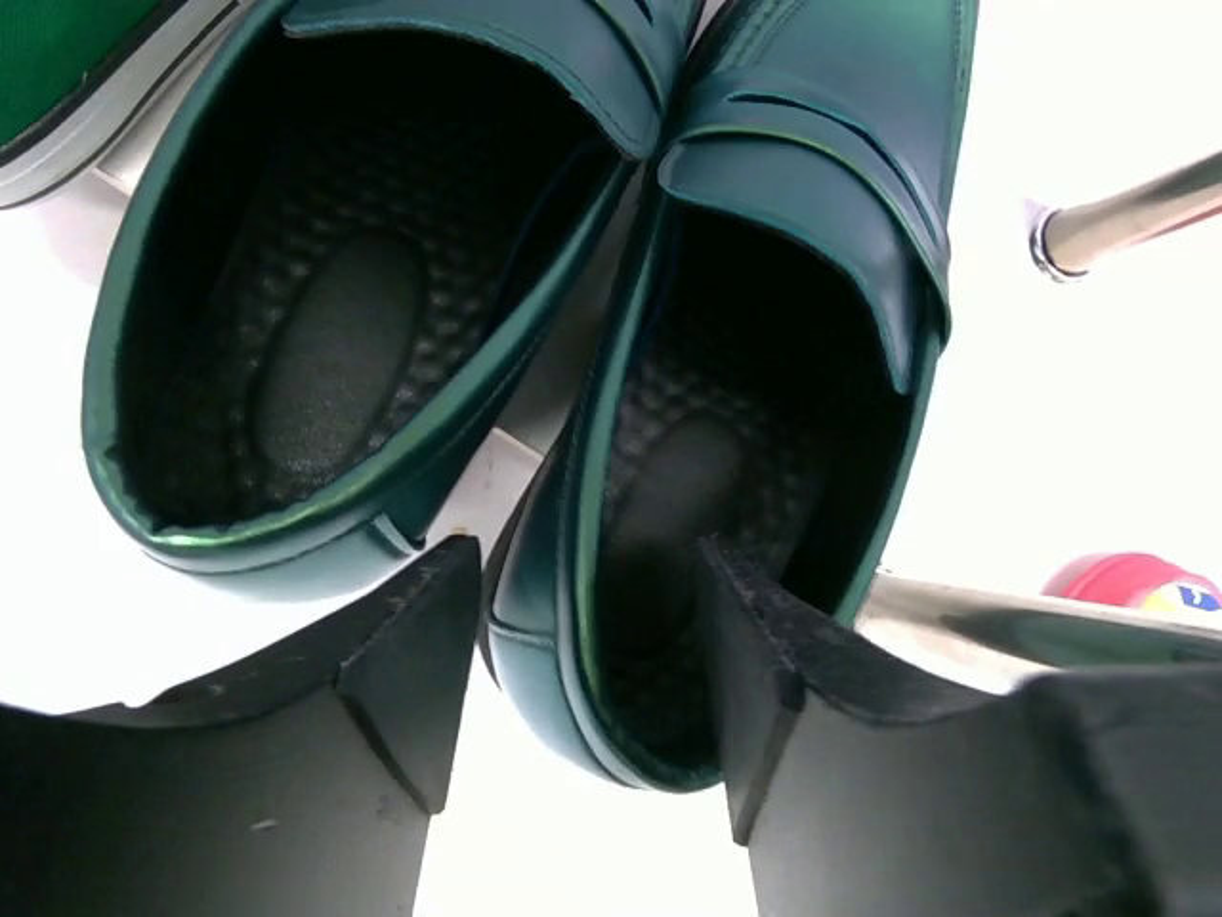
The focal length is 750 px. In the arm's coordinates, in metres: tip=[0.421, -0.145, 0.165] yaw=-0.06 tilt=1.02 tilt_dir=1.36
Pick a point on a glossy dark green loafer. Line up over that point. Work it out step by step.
Glossy dark green loafer: pixel (795, 106)
Where the gripper would land: (587, 550)
Gap right in the picture ≈ 0.051 m
Gap up in the picture ≈ 0.104 m
Picture right, in the arm's axes = (cos(yaw), sin(yaw)) = (cos(-0.06), sin(-0.06)) = (0.998, -0.060)
Picture up, in the arm's axes = (-sin(yaw), cos(yaw)) = (0.060, 0.998)
Move = gap right × picture right + gap up × picture up = 0.051 × (0.998, -0.060) + 0.104 × (0.060, 0.998) = (0.057, 0.101) m
Target = tip + move = (0.421, -0.145) + (0.057, 0.101) = (0.478, -0.044) m
Length of the move = √(0.057² + 0.101²) = 0.116 m
Lined up to begin with (within 0.02 m)? 0.116 ≥ 0.02, so no
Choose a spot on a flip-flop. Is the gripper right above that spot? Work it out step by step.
Flip-flop: pixel (83, 65)
Where the gripper would land: (587, 550)
Gap right in the picture ≈ -0.117 m
Gap up in the picture ≈ 0.121 m
Picture right, in the arm's axes = (cos(yaw), sin(yaw)) = (cos(-0.06), sin(-0.06)) = (0.998, -0.060)
Picture up, in the arm's axes = (-sin(yaw), cos(yaw)) = (0.060, 0.998)
Move = gap right × picture right + gap up × picture up = -0.117 × (0.998, -0.060) + 0.121 × (0.060, 0.998) = (-0.110, 0.128) m
Target = tip + move = (0.421, -0.145) + (-0.110, 0.128) = (0.311, -0.017) m
Length of the move = √((-0.110)² + 0.128²) = 0.169 m
Lined up (within 0.02 m)? 0.169 ≥ 0.02, so no
